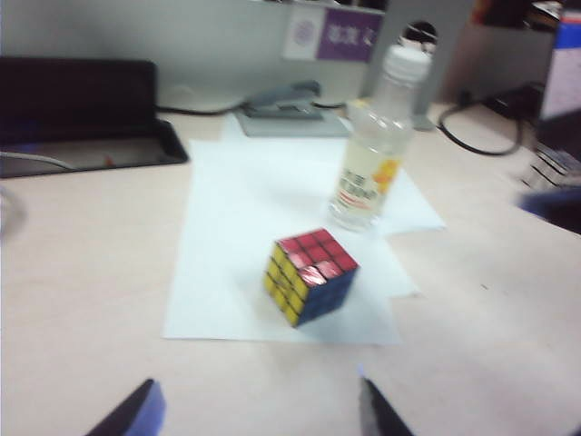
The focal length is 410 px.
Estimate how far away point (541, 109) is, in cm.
78.7
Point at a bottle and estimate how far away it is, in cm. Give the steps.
Position in the image: (379, 138)
Edge pixels: (352, 229), (400, 46)
Size in the image = √((400 − 352)² + (229 − 46)²) = 189 px
Physical size ≈ 20.3 cm
Depth = focal length × physical size ÷ size in the image = 410 × 20.3 ÷ 189 = 44.0 cm
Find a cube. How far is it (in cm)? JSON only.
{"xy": [310, 274], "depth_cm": 34.2}
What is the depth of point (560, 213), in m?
0.243
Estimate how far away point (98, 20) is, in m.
0.525
